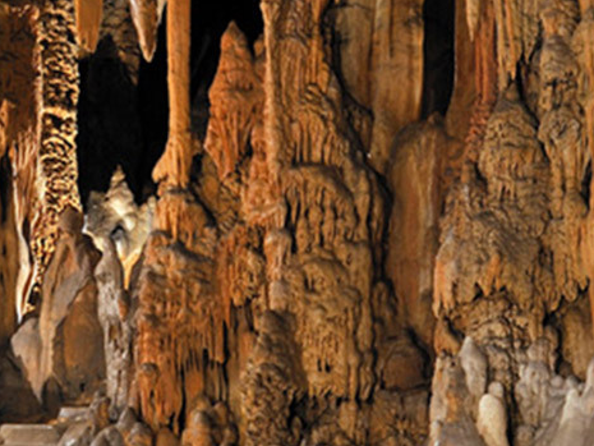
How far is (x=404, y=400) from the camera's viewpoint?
12.4 m

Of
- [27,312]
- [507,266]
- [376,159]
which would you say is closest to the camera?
[507,266]

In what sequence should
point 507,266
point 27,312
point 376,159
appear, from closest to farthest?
point 507,266 < point 376,159 < point 27,312

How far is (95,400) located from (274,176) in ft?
11.4

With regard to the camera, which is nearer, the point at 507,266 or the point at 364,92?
the point at 507,266

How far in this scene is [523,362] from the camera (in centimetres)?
1037

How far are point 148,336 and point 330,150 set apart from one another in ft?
9.73

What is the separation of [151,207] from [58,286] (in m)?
2.58

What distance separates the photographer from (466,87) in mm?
13450

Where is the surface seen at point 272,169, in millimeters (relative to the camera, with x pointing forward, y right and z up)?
(13341, -277, 605)

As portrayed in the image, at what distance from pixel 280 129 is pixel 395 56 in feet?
5.77

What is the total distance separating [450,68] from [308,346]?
413 centimetres

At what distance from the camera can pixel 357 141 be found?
1360 centimetres

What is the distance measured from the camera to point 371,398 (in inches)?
496

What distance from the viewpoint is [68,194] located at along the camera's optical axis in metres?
19.2

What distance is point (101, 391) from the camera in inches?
596

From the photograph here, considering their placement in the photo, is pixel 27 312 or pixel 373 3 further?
pixel 27 312

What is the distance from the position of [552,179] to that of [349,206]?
2.51 metres

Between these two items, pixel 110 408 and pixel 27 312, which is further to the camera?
pixel 27 312

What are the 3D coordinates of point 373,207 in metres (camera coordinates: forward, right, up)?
(13.20, 0.86, 0.17)

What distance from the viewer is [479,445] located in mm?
8979

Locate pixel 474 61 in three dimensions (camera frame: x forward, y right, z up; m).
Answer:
(13.45, 2.00, 1.81)

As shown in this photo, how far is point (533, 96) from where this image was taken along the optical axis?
39.4 ft
